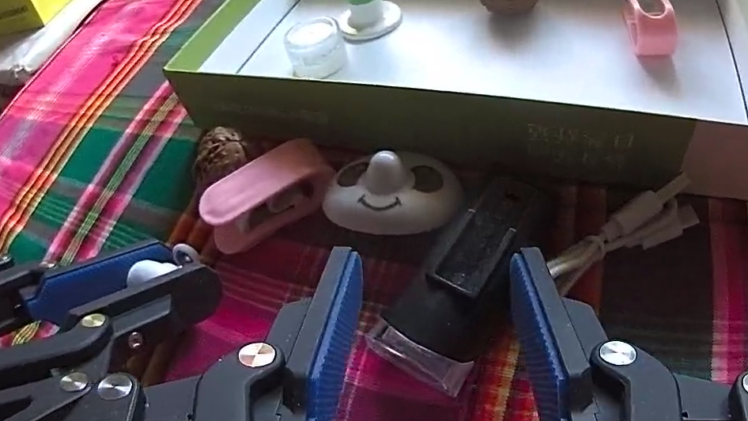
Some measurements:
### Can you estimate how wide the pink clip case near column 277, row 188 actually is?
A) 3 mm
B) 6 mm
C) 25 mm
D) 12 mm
C

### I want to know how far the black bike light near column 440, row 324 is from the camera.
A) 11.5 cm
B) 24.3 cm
A

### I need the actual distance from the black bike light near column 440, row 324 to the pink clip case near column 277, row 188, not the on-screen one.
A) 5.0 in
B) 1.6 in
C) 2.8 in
C

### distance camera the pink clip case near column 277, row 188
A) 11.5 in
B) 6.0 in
B

